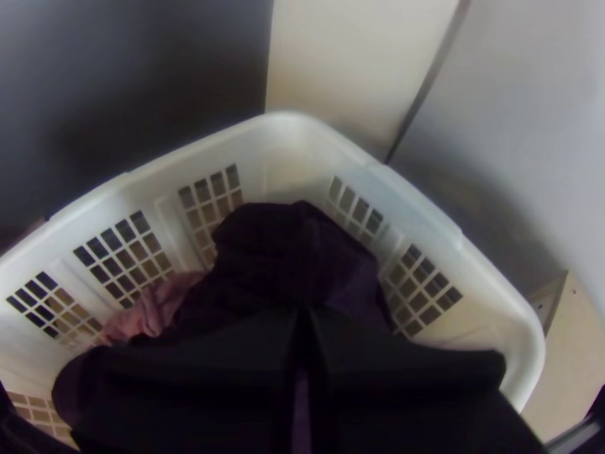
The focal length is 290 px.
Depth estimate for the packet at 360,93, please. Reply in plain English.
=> I can't spot any packet.
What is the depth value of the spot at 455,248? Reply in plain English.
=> Relative to the camera, the spot at 455,248 sits at a depth of 10 inches.
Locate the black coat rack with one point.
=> I don't see the black coat rack anywhere in the frame.
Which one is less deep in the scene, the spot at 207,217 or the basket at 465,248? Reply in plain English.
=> In the depth comparison of the spot at 207,217 and the basket at 465,248, the closer one is the basket at 465,248.
